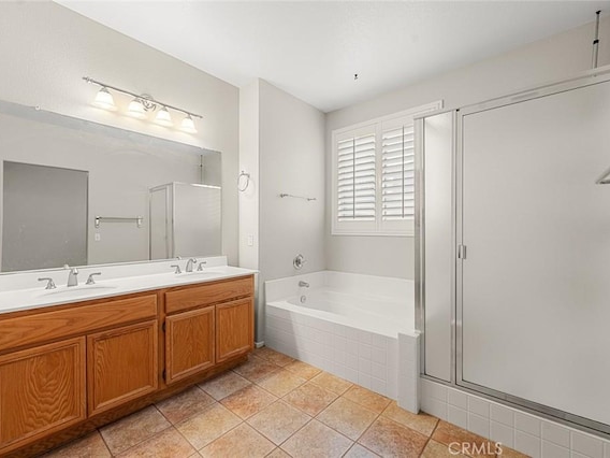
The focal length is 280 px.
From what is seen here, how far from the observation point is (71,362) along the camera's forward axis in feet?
5.19

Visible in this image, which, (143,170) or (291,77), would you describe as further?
(291,77)

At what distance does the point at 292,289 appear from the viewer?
3243mm

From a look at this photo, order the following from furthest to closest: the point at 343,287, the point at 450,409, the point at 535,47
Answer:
the point at 343,287, the point at 535,47, the point at 450,409

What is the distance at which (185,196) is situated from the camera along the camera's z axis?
2.69m

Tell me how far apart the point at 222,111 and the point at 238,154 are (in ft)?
1.50

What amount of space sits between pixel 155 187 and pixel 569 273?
116 inches

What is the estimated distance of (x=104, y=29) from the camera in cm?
217

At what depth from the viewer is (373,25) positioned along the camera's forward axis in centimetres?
213

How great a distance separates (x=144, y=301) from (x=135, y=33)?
2.10 m

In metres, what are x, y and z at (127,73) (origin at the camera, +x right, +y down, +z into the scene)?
(-1.44, -1.26, 2.31)

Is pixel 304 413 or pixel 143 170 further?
pixel 143 170

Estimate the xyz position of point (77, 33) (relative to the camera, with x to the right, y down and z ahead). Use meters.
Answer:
(-1.63, -1.40, 2.05)

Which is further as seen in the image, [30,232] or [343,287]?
[343,287]

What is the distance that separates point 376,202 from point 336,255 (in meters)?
0.87

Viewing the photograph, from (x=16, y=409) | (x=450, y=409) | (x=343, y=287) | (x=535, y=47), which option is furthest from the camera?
(x=343, y=287)

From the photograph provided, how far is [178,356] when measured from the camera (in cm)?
206

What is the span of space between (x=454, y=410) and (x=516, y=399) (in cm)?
36

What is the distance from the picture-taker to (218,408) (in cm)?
196

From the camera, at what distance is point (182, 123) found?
265cm

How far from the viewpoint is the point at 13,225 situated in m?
1.80

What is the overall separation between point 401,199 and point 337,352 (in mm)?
1708

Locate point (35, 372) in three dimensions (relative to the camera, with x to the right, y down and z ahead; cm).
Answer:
(-139, 74, 147)
